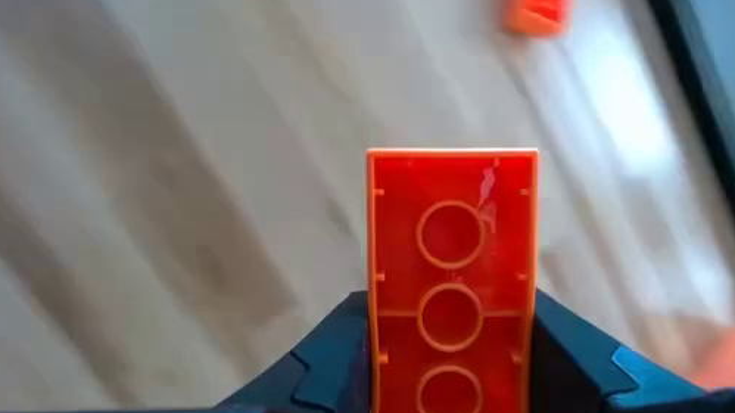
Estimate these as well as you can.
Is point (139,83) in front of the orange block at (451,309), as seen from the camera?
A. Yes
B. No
B
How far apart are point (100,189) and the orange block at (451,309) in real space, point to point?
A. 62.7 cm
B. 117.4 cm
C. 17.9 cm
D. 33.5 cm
C
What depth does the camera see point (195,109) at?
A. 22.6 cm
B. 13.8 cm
A
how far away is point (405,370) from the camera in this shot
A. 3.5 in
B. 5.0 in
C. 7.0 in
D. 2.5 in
A
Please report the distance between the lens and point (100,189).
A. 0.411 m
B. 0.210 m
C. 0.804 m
B
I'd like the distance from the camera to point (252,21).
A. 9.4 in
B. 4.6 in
A
